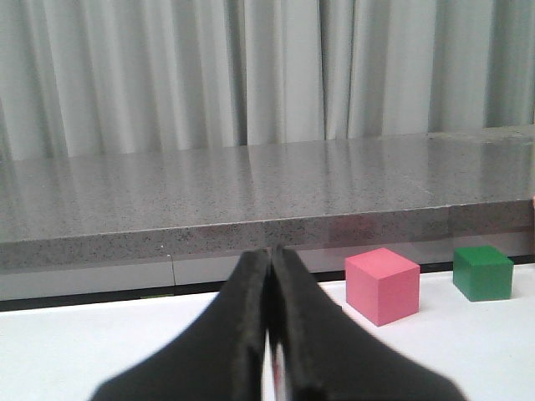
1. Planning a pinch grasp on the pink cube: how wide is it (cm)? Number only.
8.2
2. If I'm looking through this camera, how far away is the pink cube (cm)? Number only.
44.4
